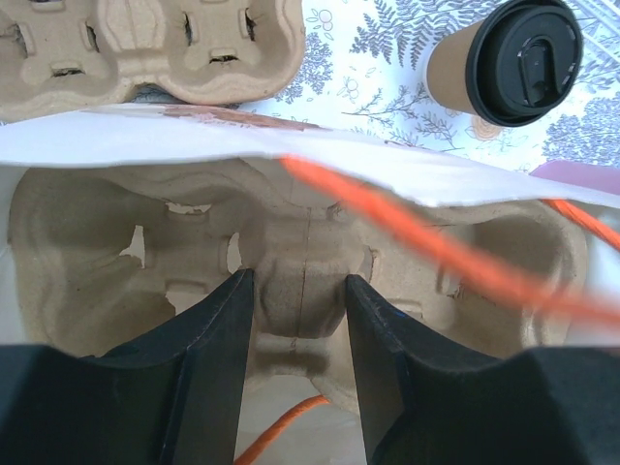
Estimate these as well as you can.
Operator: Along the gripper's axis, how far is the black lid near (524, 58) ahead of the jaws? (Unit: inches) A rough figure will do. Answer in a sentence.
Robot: The fingertips would draw level with the black lid near (524, 58) after a forward move of 7 inches.
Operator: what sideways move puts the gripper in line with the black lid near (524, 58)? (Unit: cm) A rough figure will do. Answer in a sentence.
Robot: I need to move sideways to line up with the black lid near (524, 58), and the move is 16 centimeters right.
